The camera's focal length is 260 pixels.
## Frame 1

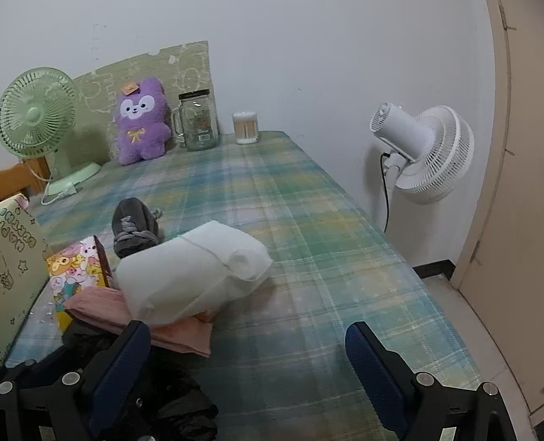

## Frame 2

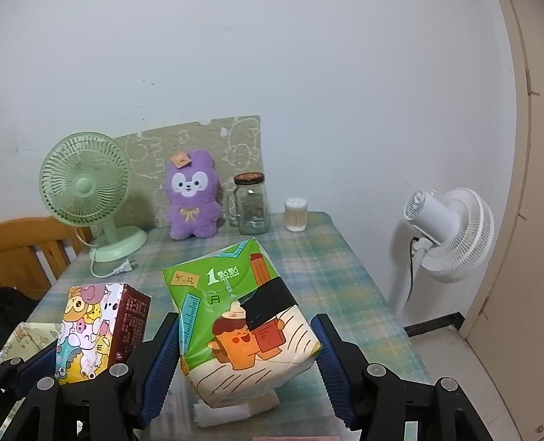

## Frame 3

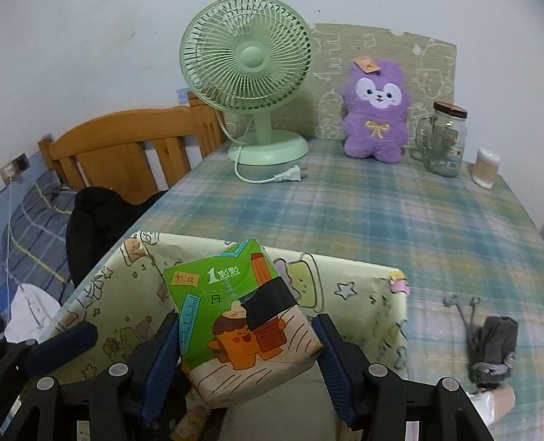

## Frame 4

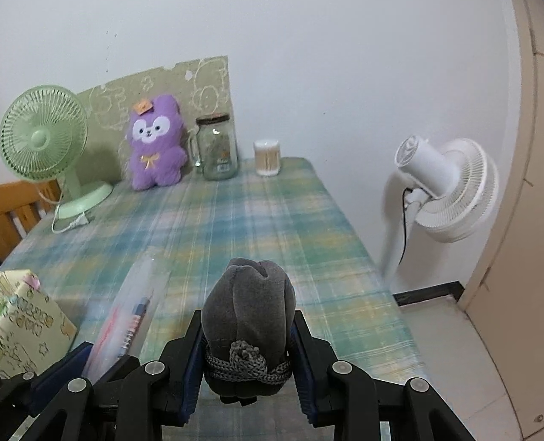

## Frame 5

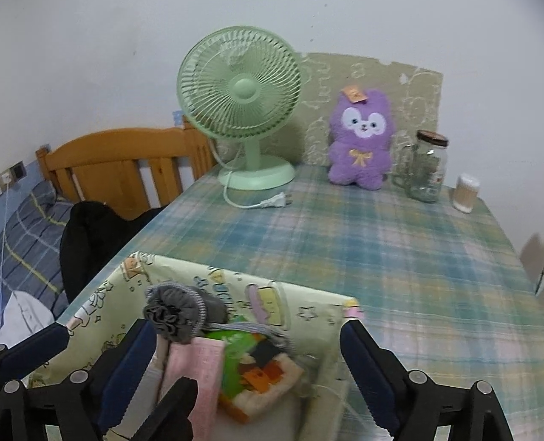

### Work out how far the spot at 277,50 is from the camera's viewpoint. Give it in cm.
37.5 centimeters

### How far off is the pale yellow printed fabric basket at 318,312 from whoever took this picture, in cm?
17.8 centimeters

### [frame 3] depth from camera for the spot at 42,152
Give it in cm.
85.8 centimeters

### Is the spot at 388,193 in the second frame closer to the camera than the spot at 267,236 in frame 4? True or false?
false

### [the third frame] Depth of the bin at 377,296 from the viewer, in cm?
14.6 centimeters

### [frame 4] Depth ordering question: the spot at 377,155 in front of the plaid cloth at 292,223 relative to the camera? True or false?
false

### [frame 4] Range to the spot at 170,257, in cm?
33.9 centimeters

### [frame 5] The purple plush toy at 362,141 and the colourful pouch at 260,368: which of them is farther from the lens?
the purple plush toy

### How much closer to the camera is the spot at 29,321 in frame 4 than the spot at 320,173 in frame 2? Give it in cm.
58.0 centimeters

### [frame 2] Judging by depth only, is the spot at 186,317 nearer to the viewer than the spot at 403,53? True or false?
true

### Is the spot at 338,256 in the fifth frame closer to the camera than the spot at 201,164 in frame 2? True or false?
true

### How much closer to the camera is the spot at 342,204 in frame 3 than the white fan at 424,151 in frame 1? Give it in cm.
19.4 centimeters

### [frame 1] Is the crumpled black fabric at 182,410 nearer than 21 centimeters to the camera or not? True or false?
true

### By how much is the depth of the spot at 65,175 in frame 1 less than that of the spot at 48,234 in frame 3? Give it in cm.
14.3 centimeters

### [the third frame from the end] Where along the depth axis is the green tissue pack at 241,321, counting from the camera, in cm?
10.5 centimeters

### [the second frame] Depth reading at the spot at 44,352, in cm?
8.2 centimeters

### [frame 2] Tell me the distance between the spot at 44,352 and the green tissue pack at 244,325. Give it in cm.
10.8 centimeters

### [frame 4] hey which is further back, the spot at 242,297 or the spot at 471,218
the spot at 471,218

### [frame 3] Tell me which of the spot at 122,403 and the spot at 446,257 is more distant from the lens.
the spot at 446,257

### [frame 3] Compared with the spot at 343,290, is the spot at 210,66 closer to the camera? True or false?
false

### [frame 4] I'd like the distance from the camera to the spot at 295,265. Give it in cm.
31.6 centimeters

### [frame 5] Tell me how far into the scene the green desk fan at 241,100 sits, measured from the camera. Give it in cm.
40.2 centimeters

